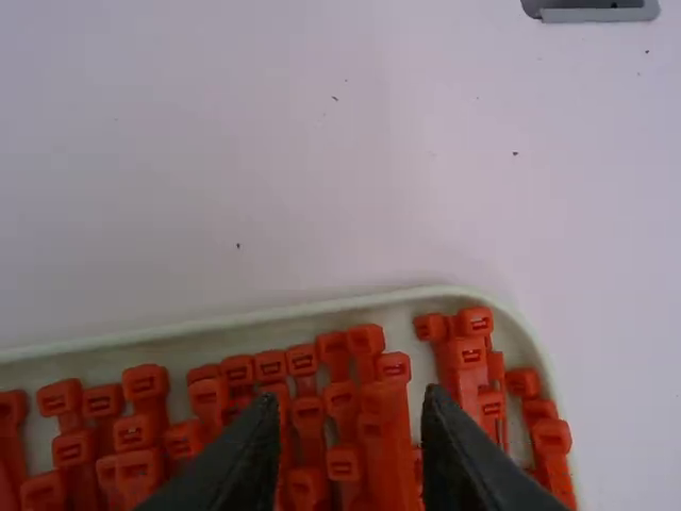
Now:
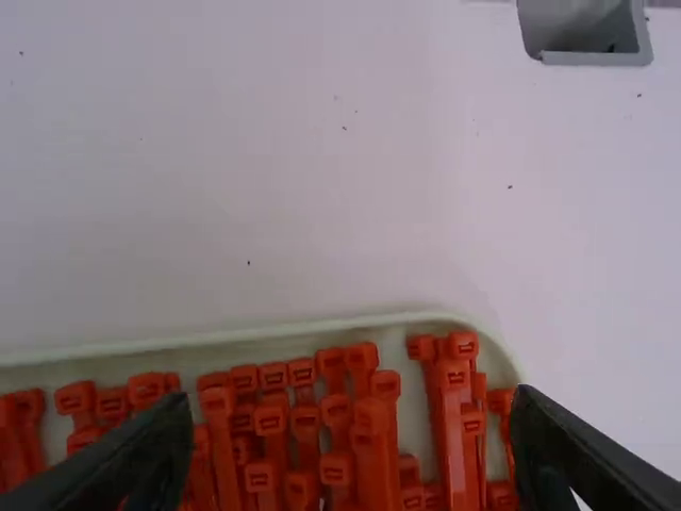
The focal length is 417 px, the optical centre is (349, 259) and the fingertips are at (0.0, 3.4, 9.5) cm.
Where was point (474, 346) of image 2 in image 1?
[488, 322]
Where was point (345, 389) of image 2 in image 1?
[349, 376]
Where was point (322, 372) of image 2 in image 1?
[323, 358]
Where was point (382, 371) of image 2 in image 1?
[389, 353]
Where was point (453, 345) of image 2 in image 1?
[466, 322]
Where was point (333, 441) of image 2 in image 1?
[339, 433]
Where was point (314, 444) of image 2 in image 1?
[318, 437]
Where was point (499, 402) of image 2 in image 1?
[520, 383]
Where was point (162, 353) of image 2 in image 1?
[149, 345]
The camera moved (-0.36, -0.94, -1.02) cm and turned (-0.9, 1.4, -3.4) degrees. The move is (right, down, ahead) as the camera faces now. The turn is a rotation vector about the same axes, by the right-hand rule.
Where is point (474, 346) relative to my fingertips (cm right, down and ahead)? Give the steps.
In image 1: (488, 322)
Lens distortion: small
Corrected for the turn = (488, 322) rotated by (0.9, -1.4, 3.4) degrees = (473, 323)
Disparity in y = 323 - 346 = -23 px
Pixels from centre = 323 - 259 = 64 px
Depth = (focal length * move down - pixels from centre * move ahead) / disparity = (417 * (-0.94) - 64 * (-1.02)) / (-23) = (-391.98 - (-65.28)) / (-23) = -326.7 / (-23) = 14.2 cm
Right of the camera = (x - centre x) * depth / focal length = (474 - 349) * 14.2 / 417 = 4.3 cm
Down from the camera = (y - centre y) * depth / focal length = (346 - 259) * 14.2 / 417 = 3.0 cm
From the fingertips = (right, down, depth) - fingertips = (4.3, 3.0, 14.2) - (0.0, 3.4, 9.5) = (4.3, -0.4, 4.7) cm
Between the fingers? no
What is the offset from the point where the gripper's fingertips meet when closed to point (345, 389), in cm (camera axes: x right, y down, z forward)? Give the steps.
In image 1: (349, 376)
Lens distortion: small
Corrected for the turn = (349, 376) rotated by (0.9, -1.4, 3.4) degrees = (332, 369)
Disparity in y = 369 - 389 = -20 px
Pixels from centre = 369 - 259 = 110 px
Depth = (focal length * move down - pixels from centre * move ahead) / disparity = (417 * (-0.94) - 110 * (-1.02)) / (-20) = (-391.98 - (-112.2)) / (-20) = -279.78 / (-20) = 14.0 cm
Right of the camera = (x - centre x) * depth / focal length = (345 - 349) * 14.0 / 417 = -0.1 cm
Down from the camera = (y - centre y) * depth / focal length = (389 - 259) * 14.0 / 417 = 4.4 cm
From the fingertips = (right, down, depth) - fingertips = (-0.1, 4.4, 14.0) - (0.0, 3.4, 9.5) = (-0.1, 1.0, 4.5) cm
Between the fingers? no
